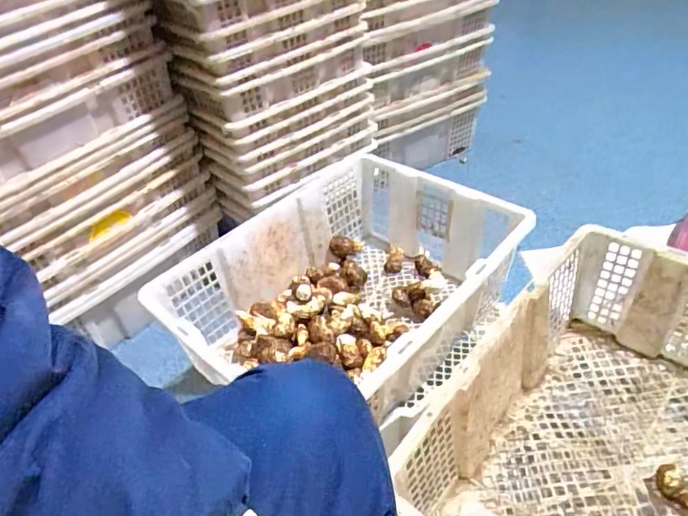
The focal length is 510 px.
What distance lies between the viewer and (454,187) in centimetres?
80.5

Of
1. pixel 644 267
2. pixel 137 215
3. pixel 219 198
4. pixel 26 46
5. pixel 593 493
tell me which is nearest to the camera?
pixel 593 493

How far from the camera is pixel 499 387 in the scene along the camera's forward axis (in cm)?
62.5

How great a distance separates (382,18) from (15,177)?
0.79m

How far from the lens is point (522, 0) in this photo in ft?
5.55

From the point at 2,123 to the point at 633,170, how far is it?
4.445 feet

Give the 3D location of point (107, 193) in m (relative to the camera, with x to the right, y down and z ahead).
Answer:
(-0.434, -0.118, 0.936)

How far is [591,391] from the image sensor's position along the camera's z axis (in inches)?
26.57

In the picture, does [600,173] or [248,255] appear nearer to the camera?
[248,255]

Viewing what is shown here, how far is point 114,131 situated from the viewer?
0.90 metres

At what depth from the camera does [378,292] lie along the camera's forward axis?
860mm

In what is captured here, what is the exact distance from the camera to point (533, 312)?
60.9 cm

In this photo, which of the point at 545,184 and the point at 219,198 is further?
the point at 545,184

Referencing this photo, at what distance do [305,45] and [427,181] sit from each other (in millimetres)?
361

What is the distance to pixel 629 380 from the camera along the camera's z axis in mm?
680

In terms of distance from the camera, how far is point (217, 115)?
3.208 feet

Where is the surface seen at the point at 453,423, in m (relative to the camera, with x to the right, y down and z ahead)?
(0.116, 0.175, 0.539)

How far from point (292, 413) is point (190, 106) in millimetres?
830

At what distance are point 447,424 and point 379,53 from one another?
91.3 centimetres

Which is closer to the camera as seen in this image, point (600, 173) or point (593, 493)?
point (593, 493)

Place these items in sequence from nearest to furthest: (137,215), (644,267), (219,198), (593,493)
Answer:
(593,493), (644,267), (137,215), (219,198)

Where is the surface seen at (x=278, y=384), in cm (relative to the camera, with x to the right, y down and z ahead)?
(-4.8, 9.2, 37.2)

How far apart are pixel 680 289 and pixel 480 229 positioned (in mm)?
275
